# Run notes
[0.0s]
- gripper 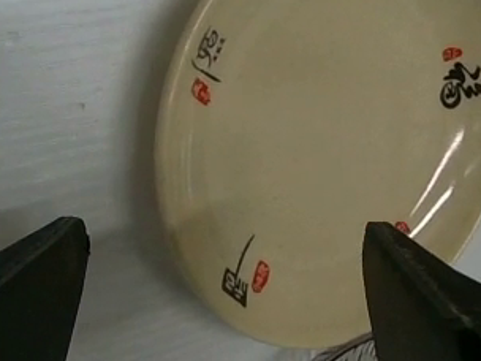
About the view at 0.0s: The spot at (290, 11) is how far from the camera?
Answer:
19.9 cm
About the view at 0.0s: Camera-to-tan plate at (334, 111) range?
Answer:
22.0 cm
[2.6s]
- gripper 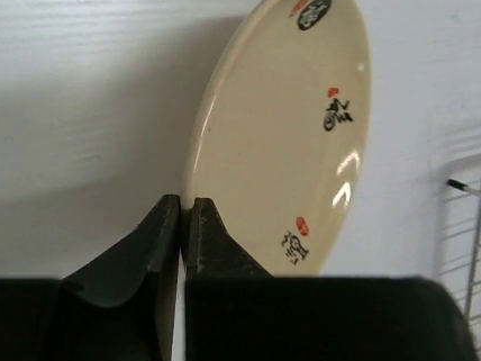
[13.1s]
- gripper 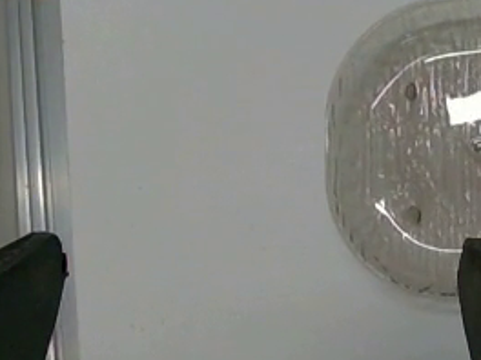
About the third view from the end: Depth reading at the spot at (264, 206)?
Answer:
21.4 cm
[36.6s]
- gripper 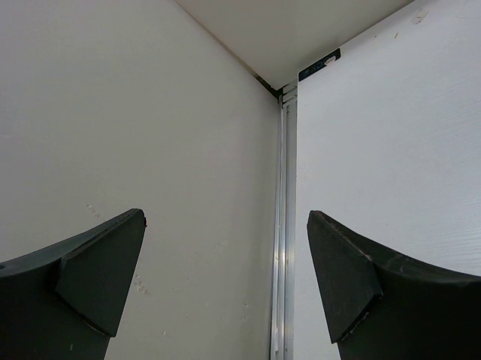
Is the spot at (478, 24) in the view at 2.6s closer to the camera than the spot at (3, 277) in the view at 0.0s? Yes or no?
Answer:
no
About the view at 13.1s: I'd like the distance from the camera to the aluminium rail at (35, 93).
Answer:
51.2 cm
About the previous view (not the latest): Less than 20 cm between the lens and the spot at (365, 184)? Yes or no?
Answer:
no
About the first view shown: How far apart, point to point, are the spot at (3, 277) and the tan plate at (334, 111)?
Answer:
14.3 cm
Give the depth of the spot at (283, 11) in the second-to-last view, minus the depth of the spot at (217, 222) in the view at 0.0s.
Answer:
19.6 cm
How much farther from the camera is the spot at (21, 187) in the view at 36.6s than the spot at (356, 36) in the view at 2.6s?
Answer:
12.6 cm
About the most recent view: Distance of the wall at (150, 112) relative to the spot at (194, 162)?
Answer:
11.2 cm
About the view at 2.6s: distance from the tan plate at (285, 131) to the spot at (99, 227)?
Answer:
10.5 cm
